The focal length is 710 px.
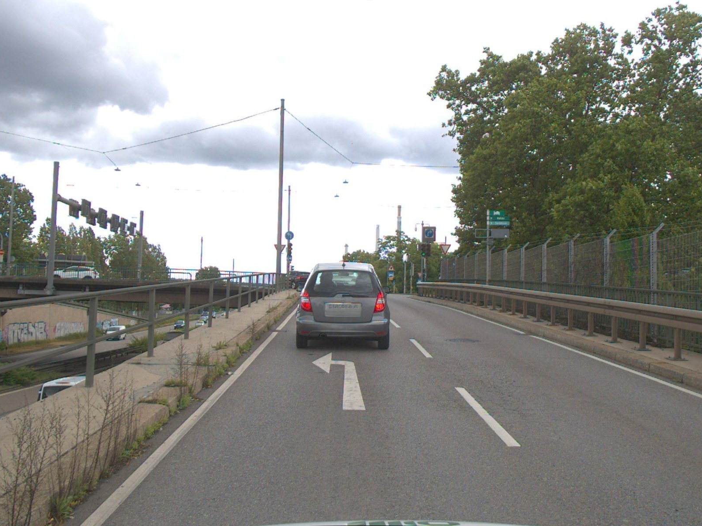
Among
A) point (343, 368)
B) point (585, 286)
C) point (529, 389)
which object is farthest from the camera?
point (585, 286)

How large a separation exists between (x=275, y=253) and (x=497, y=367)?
3846 cm

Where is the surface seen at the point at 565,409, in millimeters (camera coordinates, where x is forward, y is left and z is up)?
(7799, -2373, -1545)

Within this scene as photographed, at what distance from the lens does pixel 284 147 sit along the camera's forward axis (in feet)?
151

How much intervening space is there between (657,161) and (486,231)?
31.8 feet

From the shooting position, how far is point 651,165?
2651 cm

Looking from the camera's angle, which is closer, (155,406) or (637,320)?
(155,406)

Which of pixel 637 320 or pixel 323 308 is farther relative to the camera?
pixel 637 320

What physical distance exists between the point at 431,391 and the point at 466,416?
146 centimetres

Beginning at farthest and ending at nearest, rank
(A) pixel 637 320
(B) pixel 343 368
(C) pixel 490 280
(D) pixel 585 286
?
(C) pixel 490 280 > (D) pixel 585 286 > (A) pixel 637 320 > (B) pixel 343 368

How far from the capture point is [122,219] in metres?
65.3

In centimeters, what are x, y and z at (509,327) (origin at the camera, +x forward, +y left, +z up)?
(1874, -420, -164)

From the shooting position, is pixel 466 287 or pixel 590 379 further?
pixel 466 287

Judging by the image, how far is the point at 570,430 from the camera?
683cm

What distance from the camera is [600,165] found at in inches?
1067

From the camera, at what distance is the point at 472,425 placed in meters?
7.00

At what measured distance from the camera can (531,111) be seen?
28904 mm

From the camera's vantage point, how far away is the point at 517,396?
858 centimetres

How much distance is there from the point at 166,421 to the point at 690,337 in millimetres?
9611

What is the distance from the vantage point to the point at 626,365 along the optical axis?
11.4m

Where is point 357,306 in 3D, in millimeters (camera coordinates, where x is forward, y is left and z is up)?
(12541, -115, -729)

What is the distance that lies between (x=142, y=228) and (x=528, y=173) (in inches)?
2044

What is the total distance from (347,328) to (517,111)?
1911 centimetres
